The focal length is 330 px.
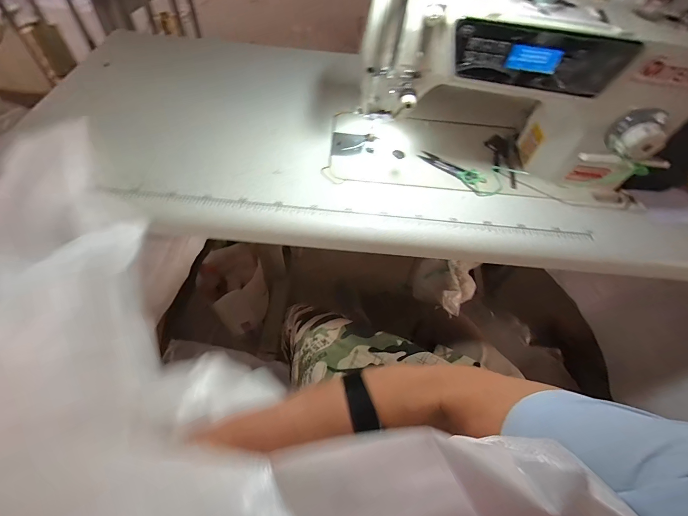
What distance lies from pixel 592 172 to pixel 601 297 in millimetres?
357

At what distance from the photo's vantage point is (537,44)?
0.363 m

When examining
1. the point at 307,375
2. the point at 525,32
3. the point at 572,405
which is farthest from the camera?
the point at 307,375

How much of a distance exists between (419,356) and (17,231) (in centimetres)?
53.8

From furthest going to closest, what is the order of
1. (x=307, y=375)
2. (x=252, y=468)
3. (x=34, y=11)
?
(x=34, y=11) > (x=307, y=375) > (x=252, y=468)

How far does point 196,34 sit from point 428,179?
1732mm

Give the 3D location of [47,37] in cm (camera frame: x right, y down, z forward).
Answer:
(-136.9, -101.6, 152.4)

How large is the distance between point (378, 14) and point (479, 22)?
0.360 feet

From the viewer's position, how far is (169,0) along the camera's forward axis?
1484 mm

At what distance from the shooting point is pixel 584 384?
3.228 feet

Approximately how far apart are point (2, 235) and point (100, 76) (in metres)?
0.393

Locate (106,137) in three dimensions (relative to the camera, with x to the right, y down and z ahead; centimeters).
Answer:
(-35.4, -18.0, 49.2)

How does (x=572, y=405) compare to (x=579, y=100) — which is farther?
(x=579, y=100)

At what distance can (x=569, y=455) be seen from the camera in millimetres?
191

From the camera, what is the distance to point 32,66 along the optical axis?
133.3 centimetres

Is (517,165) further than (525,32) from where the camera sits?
Yes

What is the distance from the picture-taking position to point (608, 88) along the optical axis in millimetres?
381

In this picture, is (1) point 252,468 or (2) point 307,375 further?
(2) point 307,375

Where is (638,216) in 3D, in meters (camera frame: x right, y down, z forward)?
(0.412, -0.059, 0.463)

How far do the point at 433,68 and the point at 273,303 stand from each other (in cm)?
78.3

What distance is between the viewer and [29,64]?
1.314 m

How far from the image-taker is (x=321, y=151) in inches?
20.72

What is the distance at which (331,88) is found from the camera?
2.042 feet
